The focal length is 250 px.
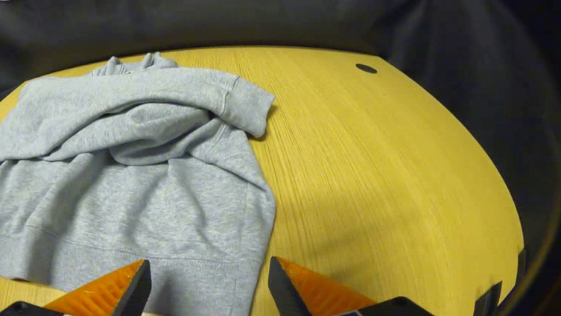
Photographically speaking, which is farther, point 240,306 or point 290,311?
point 240,306

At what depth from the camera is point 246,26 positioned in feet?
1.69

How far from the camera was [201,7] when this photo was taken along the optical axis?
1.478 ft

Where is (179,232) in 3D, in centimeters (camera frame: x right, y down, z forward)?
(-7.6, 6.7, 16.5)

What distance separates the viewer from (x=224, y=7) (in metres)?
0.47

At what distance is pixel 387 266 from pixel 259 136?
201 mm

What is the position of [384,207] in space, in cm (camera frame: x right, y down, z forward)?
(11.1, 5.4, 22.7)

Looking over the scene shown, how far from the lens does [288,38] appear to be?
1.852ft

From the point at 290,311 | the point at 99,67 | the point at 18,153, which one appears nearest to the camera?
the point at 290,311

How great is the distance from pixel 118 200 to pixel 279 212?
5.71 inches

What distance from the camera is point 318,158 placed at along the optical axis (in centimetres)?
26.8

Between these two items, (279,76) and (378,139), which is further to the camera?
(279,76)

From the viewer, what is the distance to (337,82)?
0.44 meters

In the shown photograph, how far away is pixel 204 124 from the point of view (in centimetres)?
22.5

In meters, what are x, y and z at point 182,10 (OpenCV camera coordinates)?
(-0.200, -0.412, 0.443)

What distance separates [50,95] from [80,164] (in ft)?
0.58

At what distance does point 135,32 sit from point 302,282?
0.66 m

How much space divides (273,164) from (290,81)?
9.25 inches

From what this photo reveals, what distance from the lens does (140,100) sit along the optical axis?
0.19 metres

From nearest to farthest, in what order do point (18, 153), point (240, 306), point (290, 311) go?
point (290, 311) < point (240, 306) < point (18, 153)

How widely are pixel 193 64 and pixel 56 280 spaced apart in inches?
19.25

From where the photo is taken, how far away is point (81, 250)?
4.94 inches

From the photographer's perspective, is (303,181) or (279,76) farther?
(279,76)
